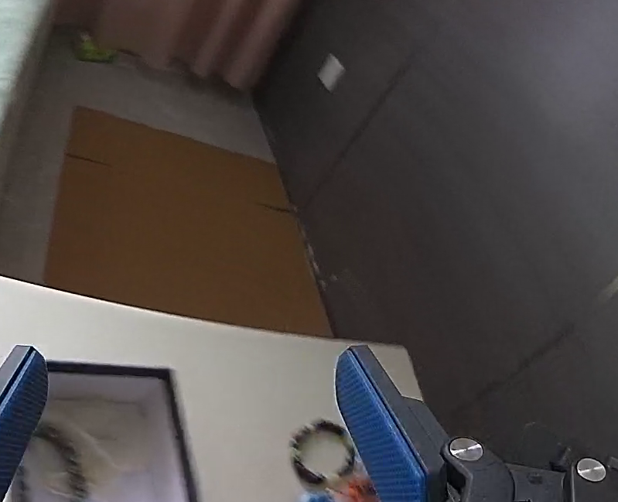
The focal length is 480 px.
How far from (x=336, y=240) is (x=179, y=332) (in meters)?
0.87

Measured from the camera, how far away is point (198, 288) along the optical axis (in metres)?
1.01

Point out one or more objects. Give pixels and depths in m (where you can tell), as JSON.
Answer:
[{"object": "small white table", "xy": [153, 329], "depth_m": 0.364}, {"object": "dark grey wardrobe", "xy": [532, 90], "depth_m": 0.802}, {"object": "dark beaded strand", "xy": [50, 493]}, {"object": "black jewelry box", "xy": [176, 430], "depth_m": 0.266}, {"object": "dark bead bracelet", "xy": [320, 449]}]

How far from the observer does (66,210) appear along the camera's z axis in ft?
3.05

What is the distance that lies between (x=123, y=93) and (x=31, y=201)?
0.60m

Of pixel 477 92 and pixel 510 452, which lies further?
pixel 477 92

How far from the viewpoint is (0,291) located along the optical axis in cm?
29.6

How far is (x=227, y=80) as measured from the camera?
1649mm

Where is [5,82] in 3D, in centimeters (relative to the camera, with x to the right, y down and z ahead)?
(-35.3, -20.3, 45.7)

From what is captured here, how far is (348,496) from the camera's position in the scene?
0.36 m

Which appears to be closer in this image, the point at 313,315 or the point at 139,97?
the point at 313,315

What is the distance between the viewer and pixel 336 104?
1.32 m

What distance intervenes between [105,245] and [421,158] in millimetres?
710

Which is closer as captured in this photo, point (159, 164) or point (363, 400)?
point (363, 400)

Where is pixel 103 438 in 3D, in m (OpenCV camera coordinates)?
(-0.126, 0.124, 0.270)

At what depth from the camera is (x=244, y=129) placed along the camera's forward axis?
5.238 ft

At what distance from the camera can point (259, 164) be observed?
1496 mm

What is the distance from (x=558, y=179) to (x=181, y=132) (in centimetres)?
106.7
